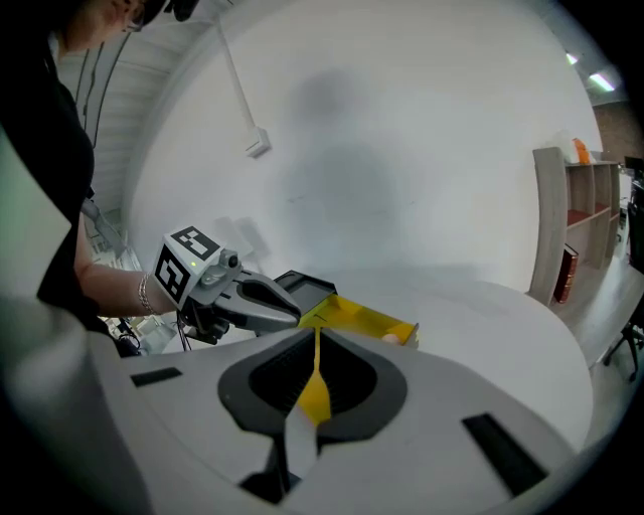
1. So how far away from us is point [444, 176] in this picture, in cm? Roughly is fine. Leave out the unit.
36
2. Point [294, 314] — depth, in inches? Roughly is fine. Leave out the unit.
7
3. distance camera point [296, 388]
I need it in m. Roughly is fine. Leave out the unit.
0.07
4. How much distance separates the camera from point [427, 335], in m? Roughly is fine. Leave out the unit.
0.22
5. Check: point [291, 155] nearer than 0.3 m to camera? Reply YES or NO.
NO.
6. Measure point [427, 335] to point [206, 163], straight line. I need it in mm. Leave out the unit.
1030
